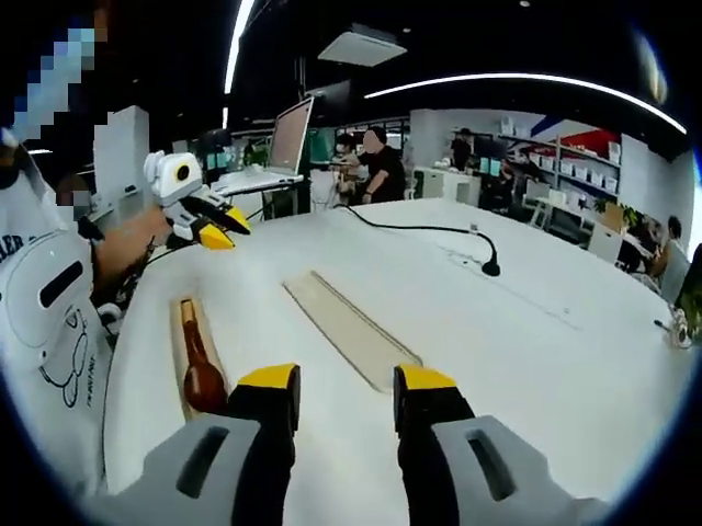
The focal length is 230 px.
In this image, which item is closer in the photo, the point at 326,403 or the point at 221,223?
the point at 326,403

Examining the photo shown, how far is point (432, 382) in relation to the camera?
8.6 centimetres

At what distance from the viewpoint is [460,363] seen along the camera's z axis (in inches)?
7.87

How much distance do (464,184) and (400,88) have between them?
2274 mm

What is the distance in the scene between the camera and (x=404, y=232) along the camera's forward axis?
0.551 meters

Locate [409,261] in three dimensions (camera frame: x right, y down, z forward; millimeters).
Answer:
(112, -2, 412)

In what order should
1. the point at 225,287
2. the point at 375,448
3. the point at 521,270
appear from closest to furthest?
the point at 375,448, the point at 225,287, the point at 521,270

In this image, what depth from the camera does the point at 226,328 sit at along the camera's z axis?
24.4cm

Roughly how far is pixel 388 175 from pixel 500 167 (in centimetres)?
242.9

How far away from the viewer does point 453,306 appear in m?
0.287

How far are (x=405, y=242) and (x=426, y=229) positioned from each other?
127 mm

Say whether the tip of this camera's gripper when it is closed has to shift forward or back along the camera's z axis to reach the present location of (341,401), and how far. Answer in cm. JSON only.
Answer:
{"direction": "forward", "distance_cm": 4.2}

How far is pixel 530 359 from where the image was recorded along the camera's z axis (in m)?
0.184

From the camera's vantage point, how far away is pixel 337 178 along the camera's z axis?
209.4 centimetres

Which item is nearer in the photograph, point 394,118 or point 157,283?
point 157,283

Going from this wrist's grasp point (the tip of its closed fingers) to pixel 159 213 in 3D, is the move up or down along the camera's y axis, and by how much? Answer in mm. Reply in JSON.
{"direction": "up", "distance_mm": 131}

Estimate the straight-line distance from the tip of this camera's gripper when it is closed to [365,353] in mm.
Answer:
99

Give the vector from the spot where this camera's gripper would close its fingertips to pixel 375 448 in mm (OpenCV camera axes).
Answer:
(9, 82, 1)

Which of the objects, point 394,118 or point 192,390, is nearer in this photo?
point 192,390

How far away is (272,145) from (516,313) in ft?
3.034

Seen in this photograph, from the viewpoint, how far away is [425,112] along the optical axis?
13.477 feet

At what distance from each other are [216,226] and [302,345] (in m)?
0.182

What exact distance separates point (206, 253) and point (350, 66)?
426.5 centimetres

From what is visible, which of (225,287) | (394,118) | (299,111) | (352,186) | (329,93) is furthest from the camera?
(394,118)

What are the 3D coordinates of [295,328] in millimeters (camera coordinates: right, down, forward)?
(-60, 76, 254)

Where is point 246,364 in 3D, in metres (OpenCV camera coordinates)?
(-0.102, 0.102, 0.200)

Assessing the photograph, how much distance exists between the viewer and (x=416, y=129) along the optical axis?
4349 mm
